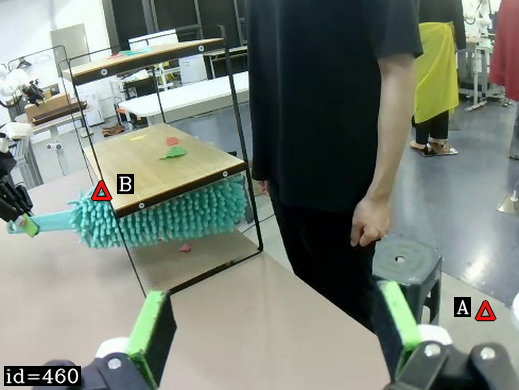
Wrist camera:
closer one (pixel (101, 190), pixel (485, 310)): Pixel (101, 190)
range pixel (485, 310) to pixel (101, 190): 147.0 cm
